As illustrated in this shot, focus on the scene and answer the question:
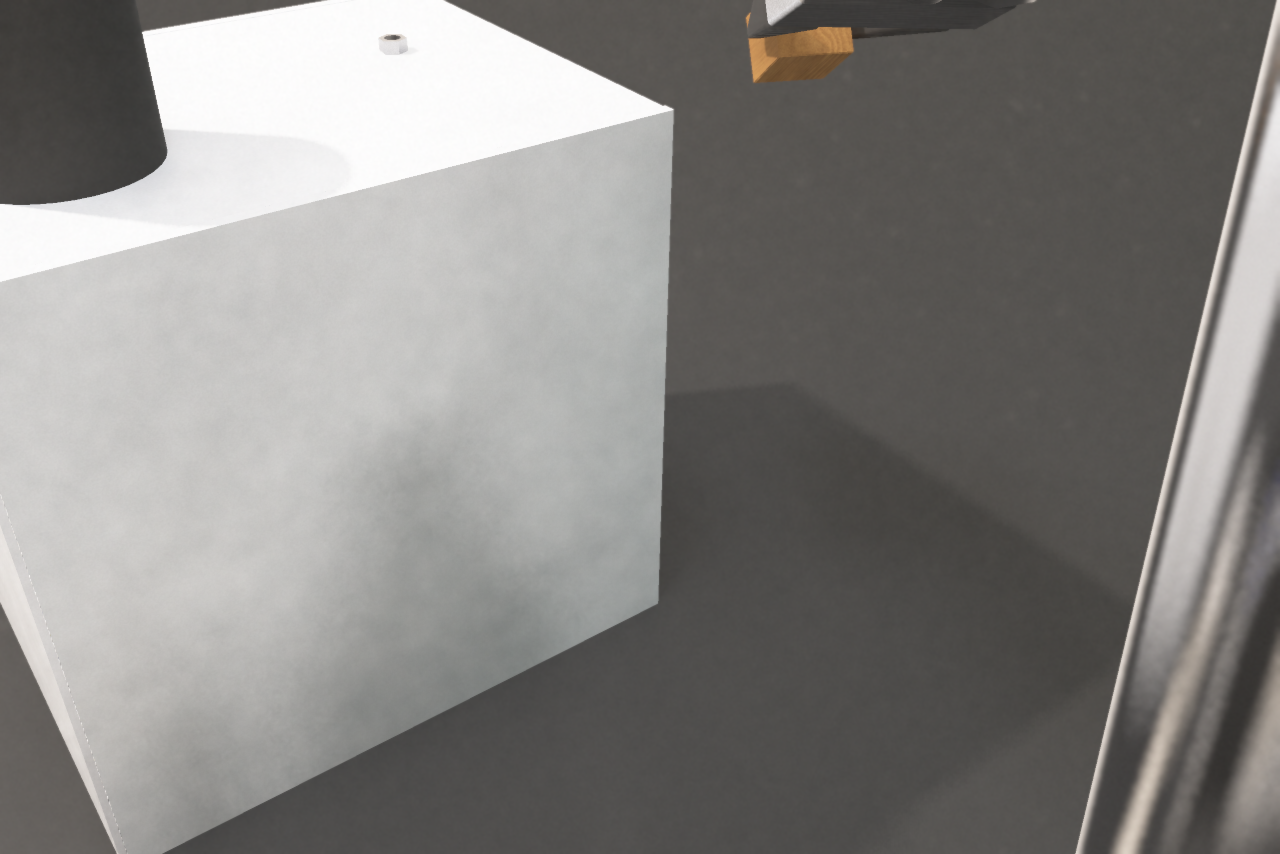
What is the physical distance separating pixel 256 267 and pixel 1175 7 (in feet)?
5.661

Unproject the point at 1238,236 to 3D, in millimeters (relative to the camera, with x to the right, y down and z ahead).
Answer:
(117, -37, 242)

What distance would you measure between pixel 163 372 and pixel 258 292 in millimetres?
48

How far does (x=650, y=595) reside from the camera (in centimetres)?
73.9

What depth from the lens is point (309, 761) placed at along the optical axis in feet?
2.063

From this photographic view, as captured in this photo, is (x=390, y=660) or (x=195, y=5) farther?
(x=195, y=5)

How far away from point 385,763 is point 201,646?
0.446 feet

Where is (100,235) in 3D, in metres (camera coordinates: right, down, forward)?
(-0.200, -0.071, 0.457)

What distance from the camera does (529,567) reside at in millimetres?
661

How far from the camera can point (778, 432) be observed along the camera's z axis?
89.9 cm

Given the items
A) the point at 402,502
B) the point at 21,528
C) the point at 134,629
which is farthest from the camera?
the point at 402,502

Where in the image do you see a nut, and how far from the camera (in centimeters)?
[393,44], 62.9 centimeters

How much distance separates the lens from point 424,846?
60.2 centimetres

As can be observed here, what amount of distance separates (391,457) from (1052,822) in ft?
1.228

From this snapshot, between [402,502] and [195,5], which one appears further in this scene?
[195,5]

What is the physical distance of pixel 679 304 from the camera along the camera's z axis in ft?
3.460

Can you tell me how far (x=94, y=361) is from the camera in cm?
45.9

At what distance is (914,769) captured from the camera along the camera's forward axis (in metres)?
0.646
